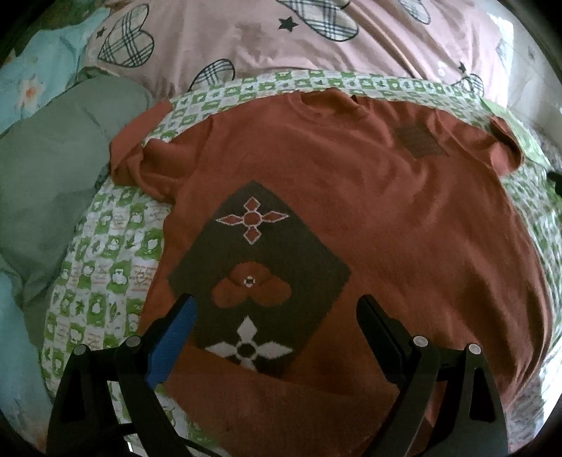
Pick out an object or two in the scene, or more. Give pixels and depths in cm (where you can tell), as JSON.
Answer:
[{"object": "rust-orange sweater", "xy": [386, 218], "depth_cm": 21.5}, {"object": "grey-green cushion", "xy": [53, 176]}, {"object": "green-and-white checked sheet", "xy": [105, 253], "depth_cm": 23.6}]

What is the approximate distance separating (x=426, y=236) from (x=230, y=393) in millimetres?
236

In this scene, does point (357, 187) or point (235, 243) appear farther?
point (357, 187)

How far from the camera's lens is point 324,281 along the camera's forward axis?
0.601ft

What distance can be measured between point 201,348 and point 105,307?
146 millimetres

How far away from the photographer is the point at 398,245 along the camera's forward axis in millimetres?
195

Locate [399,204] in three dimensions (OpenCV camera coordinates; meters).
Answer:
(0.144, -0.037, 0.224)

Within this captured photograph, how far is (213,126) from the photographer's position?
33.5 cm

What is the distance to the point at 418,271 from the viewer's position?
0.175 meters

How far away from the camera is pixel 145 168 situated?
0.309 m

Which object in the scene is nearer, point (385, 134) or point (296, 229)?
point (296, 229)

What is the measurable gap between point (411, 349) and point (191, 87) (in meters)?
0.637

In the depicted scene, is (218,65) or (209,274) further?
(218,65)

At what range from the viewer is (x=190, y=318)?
0.099m

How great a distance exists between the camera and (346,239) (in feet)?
0.673

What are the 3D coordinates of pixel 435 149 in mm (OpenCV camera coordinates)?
(267, -147, 272)

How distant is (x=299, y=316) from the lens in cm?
16.7

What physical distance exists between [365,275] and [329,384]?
9.9 cm
